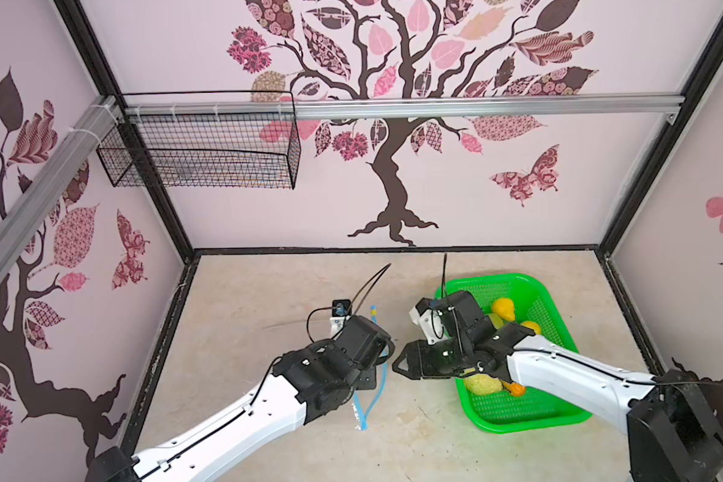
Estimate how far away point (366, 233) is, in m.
1.241
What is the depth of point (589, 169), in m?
1.116
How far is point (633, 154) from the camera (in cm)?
108.0
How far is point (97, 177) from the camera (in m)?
0.866
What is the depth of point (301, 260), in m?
1.232
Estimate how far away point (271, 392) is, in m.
0.521
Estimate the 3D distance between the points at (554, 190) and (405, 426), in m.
0.719
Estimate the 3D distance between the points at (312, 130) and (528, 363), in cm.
71.5
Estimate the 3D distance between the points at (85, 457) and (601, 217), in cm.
135.0
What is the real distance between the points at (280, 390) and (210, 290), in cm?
72.7
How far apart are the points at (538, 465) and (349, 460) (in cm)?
37.4
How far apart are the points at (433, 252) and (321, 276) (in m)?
0.315
